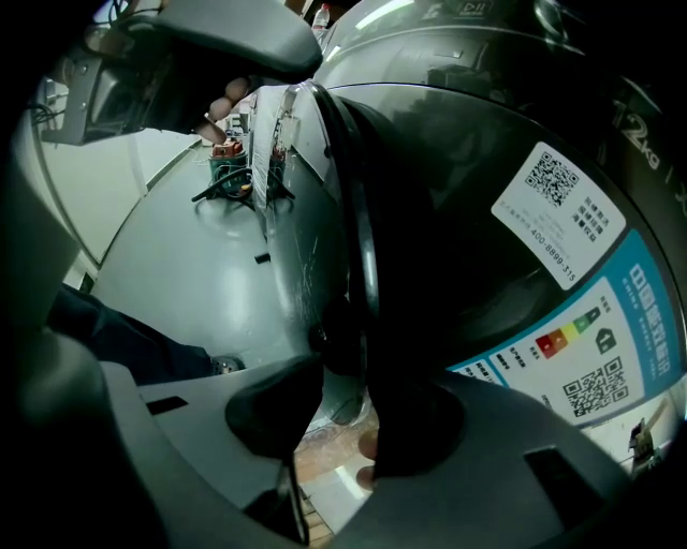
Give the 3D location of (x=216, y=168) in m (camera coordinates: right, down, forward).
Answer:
(-1.000, -0.819, 0.900)

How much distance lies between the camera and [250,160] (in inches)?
45.90

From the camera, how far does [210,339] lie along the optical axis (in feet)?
1.712

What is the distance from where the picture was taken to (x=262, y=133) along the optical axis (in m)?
0.571

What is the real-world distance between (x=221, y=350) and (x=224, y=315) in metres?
0.152

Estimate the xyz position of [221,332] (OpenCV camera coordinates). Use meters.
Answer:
(-0.521, 0.236, 0.553)

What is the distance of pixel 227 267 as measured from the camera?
74.5cm

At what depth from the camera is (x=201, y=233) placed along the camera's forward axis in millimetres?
828

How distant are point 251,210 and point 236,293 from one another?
2.417 feet

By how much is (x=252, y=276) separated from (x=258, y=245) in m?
0.238

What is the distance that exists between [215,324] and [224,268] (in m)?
0.312

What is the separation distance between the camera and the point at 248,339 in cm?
57.5

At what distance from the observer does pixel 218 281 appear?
684 mm

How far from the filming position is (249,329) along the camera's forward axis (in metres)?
0.599

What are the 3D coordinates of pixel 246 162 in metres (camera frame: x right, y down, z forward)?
(-0.834, -0.938, 1.047)

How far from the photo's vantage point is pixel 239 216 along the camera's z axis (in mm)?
1015
